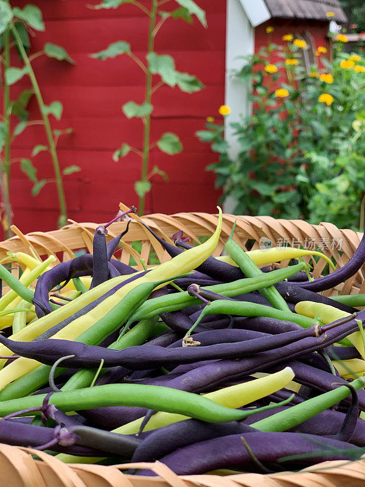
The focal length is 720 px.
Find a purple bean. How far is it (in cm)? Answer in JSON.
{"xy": [260, 450], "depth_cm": 33.2}
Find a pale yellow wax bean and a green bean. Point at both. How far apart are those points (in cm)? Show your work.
Pale yellow wax bean: pixel (219, 395), depth ≈ 34.8 cm
Green bean: pixel (218, 288), depth ≈ 39.9 cm
Gap across the image ≈ 4.9 cm
Depth gap = 39.9 − 34.8 = 5.1 cm
Straight-line distance = √(gap across the image² + depth gap²) = √(4.9² + 5.1²) = 7.1 cm
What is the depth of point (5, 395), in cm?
37.0
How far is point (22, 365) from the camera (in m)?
0.374
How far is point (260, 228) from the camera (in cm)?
51.1
